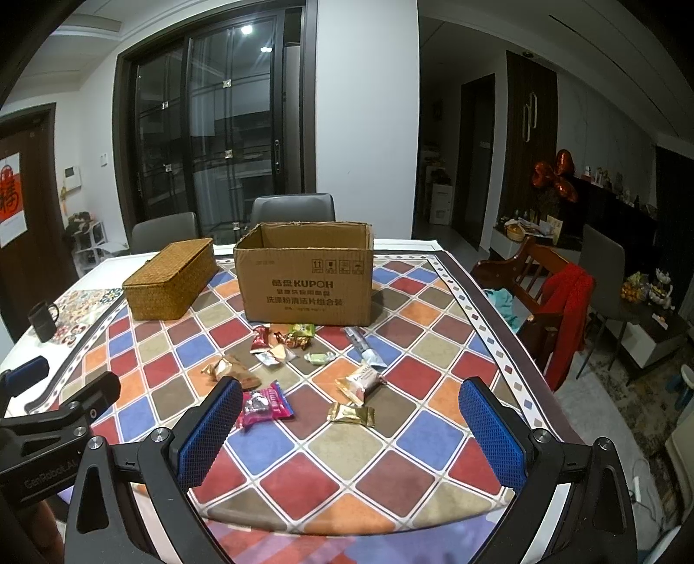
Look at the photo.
> At what distance from the camera does point (377, 136) appear?
I'd say 1.33 metres.
> depth of point (368, 156) relative to point (476, 400), how much more
About 1.31 metres further away.
> checking depth order, point (469, 104) or point (451, 483) nearer the camera?
Point (451, 483) is nearer.
> Camera-to-point (451, 227) range?
That's 3.57 metres.
> camera to point (489, 385) distance pls
0.36 metres, roughly.
> What distance is there between point (469, 104) and point (451, 227)?
roughly 1.82 metres
> Give the 3D distance separating point (451, 483) and point (377, 136).
~1.59 metres
> How far would I have to move to get from point (489, 385) to point (368, 156) in a straight line?
Roughly 1.42 metres.
